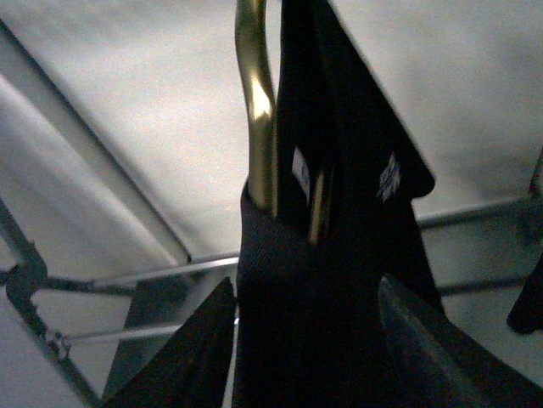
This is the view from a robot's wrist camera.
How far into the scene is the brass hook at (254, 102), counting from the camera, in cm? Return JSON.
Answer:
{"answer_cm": 9.9}
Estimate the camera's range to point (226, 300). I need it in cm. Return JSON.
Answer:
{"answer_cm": 8.6}
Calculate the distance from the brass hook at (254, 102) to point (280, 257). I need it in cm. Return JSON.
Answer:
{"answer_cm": 4.6}
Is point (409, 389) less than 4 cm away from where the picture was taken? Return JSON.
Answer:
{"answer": false}
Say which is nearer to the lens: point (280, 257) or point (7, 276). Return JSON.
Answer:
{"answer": "point (280, 257)"}
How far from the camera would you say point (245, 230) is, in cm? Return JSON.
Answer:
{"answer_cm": 9.4}
